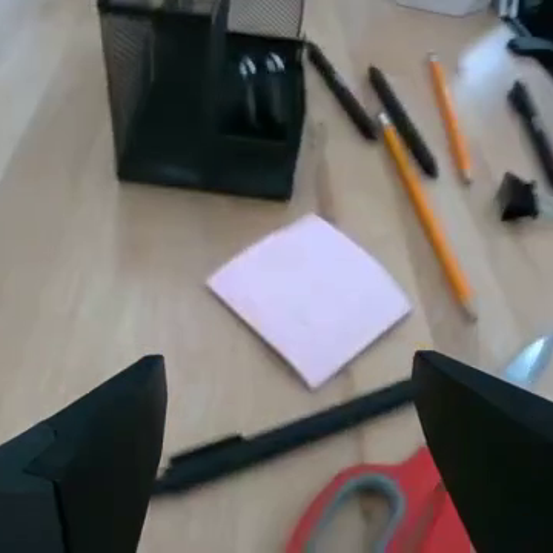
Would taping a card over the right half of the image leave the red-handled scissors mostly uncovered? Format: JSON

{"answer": "no"}

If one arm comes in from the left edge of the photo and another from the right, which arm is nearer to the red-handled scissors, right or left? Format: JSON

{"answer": "right"}

